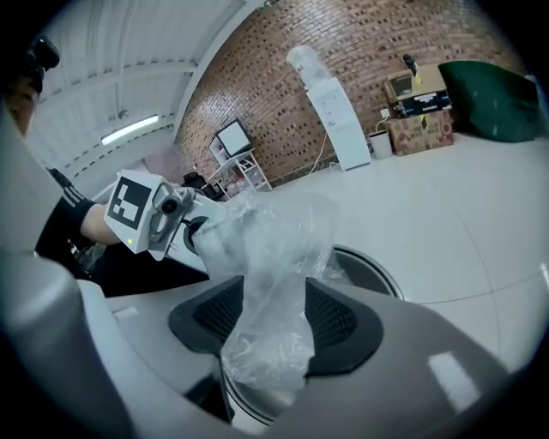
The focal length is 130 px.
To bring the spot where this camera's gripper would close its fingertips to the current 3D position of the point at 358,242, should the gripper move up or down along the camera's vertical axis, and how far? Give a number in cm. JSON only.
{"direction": "down", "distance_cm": 6.5}

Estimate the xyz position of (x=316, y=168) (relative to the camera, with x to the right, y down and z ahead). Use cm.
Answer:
(58.9, -64.2, 168.8)

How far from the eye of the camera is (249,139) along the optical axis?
169.8 cm

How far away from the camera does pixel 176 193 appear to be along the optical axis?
13.0cm

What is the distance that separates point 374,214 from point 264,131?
1.791 m

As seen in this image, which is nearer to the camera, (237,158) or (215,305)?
(215,305)

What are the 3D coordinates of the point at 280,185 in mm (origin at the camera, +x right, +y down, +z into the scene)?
(92, -478, 2084)

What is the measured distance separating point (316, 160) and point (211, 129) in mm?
2025

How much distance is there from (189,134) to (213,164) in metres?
0.981

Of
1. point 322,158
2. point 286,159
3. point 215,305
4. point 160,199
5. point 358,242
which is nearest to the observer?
point 215,305

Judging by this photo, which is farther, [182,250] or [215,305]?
[182,250]

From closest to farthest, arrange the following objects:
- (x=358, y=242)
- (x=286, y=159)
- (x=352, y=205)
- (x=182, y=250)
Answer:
(x=182, y=250) < (x=358, y=242) < (x=352, y=205) < (x=286, y=159)

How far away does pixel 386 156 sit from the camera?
0.911m

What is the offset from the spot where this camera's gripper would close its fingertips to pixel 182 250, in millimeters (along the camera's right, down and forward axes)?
(-108, -8, 32)

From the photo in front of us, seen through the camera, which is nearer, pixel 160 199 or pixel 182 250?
pixel 160 199

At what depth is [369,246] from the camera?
1.452 ft

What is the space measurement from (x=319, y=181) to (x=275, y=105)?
1.159 meters

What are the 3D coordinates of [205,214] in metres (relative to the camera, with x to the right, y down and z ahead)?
(-0.085, 0.000, 0.147)

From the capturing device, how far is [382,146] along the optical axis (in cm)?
88.0

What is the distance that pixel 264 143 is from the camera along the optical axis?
1.829 m

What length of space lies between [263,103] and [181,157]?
3.075 meters

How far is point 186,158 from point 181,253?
4021mm

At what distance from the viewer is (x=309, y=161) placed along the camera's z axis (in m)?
1.685

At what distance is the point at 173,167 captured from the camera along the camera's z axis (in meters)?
3.719

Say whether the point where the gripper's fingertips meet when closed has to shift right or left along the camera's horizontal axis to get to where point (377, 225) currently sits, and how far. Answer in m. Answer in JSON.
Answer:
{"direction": "right", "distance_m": 0.475}

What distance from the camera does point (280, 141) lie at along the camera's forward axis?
1.702 meters

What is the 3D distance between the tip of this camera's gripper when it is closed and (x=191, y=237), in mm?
107
